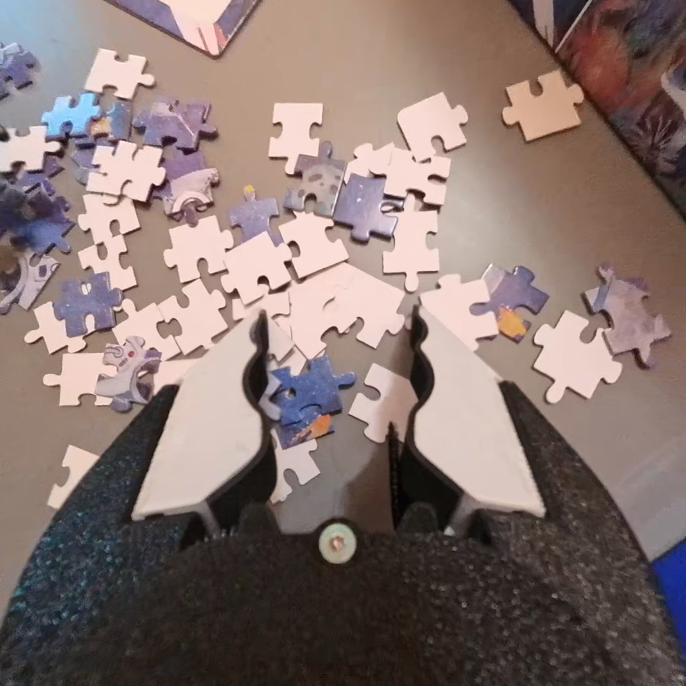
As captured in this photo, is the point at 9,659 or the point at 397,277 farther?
the point at 397,277

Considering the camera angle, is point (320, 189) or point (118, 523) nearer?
point (118, 523)

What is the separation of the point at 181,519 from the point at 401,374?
11.2cm

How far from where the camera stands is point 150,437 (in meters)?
0.074

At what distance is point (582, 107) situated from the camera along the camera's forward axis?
15.9 centimetres

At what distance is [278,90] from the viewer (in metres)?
0.176

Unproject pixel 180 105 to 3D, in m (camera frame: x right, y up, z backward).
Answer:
(-0.093, 0.136, -0.180)

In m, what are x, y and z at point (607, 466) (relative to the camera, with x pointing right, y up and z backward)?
(0.117, -0.054, -0.140)

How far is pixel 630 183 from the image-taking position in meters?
0.153

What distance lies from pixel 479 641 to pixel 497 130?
0.201 m

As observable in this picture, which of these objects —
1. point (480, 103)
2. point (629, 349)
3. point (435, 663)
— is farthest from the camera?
point (480, 103)

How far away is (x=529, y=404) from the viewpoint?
83 millimetres

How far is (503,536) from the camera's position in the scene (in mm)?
56

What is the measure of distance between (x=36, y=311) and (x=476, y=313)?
233mm

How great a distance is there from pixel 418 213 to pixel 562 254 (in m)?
0.072

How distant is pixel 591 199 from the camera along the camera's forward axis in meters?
0.154

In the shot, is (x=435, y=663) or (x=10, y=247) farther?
(x=10, y=247)

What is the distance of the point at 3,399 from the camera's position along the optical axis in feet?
0.559

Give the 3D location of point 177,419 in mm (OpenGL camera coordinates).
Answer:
(-41, -19, -79)

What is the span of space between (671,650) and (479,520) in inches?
1.07

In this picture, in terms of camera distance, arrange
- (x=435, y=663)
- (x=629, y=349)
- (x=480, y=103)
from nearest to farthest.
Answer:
(x=435, y=663) < (x=629, y=349) < (x=480, y=103)

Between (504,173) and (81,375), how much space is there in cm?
24.3

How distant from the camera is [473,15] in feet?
0.558
